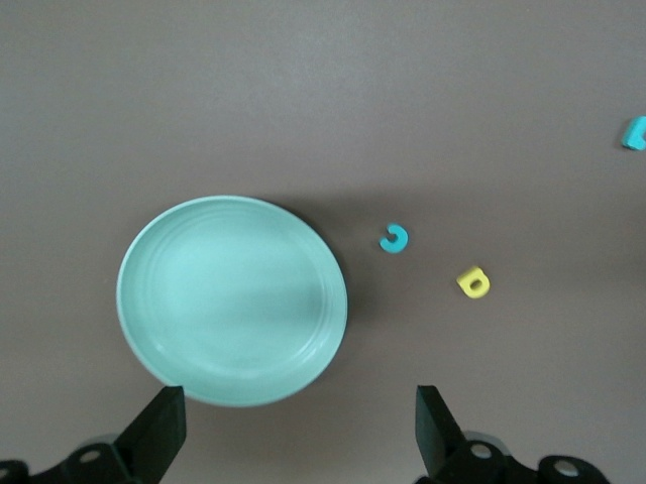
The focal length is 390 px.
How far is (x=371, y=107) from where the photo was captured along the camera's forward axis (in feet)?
1.052

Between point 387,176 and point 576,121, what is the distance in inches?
6.54

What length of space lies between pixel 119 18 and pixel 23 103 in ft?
0.345

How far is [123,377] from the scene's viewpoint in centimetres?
38.6

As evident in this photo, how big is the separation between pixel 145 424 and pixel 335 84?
0.908 feet

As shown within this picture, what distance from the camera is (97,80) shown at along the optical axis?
309 millimetres

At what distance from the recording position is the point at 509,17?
0.304 m

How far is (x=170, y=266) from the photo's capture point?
1.132ft

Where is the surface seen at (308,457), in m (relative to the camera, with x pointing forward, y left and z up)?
(0.420, 0.019, -0.228)

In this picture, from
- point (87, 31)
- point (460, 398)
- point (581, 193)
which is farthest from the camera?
point (460, 398)

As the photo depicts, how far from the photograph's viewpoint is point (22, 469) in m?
0.099

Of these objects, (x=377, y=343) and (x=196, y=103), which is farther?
(x=377, y=343)

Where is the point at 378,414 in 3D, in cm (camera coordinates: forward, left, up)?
(40.7, -5.4, -17.6)

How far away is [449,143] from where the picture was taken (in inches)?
13.01

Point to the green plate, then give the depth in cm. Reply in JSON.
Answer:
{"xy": [233, 299], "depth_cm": 35.8}

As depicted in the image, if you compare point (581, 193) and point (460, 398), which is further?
point (460, 398)

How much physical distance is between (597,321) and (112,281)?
466 millimetres

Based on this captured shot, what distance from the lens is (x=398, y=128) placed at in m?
0.326
